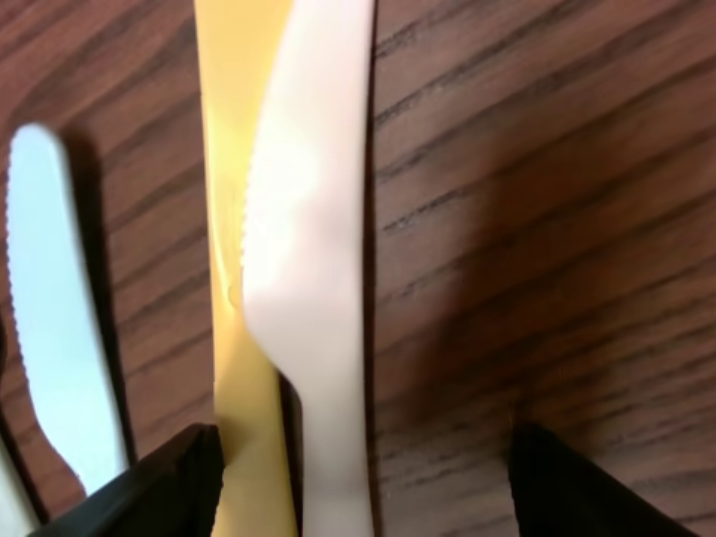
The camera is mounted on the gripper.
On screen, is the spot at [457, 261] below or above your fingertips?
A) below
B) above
B) above

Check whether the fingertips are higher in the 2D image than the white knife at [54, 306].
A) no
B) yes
A) no

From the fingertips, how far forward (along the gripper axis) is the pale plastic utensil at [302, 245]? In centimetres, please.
1.2 cm

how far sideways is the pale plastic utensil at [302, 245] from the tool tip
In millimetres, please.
Left by 11 mm

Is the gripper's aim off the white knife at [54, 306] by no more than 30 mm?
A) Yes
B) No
B) No

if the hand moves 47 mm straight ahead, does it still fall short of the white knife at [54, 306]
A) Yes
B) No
B) No

